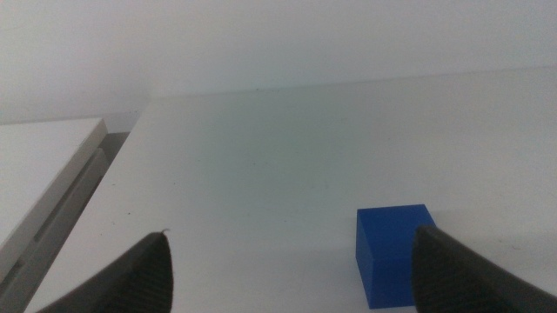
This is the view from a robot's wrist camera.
how much do we shift the wrist sideways to center the fingers on the blue cube at 392,253
(Unit: centimetres)
Answer:
6.9 to the right
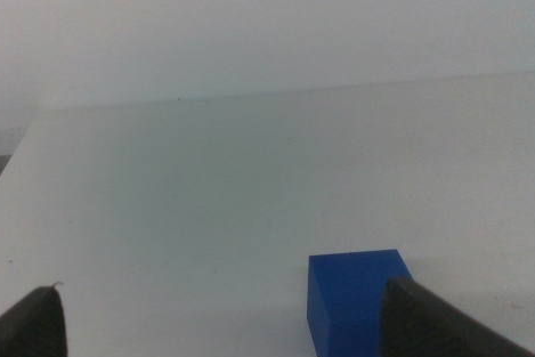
how much do we shift the wrist sideways to center the fingers on the blue cube at 354,314
(Unit: centimetres)
Answer:
6.9 to the right
